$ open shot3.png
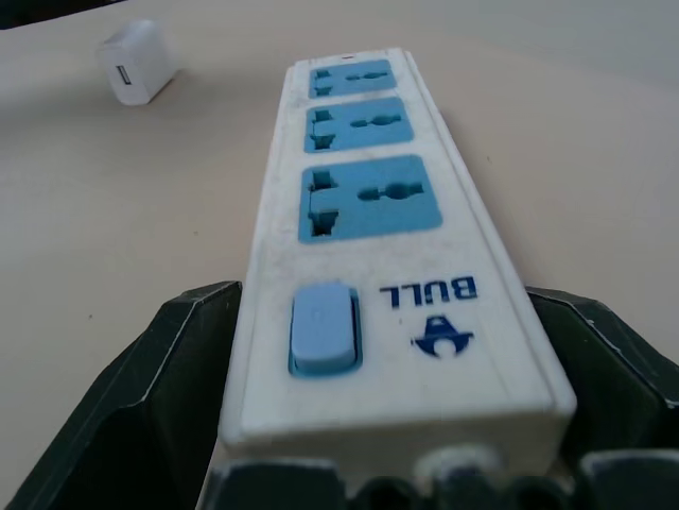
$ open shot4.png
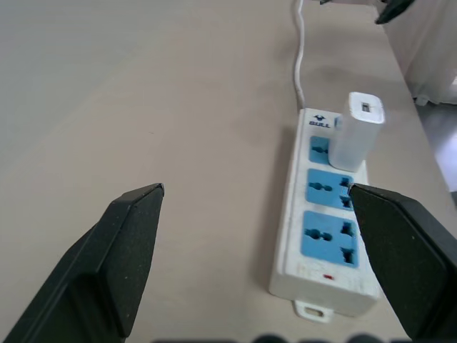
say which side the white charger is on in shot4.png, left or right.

Right

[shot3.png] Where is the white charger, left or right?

Left

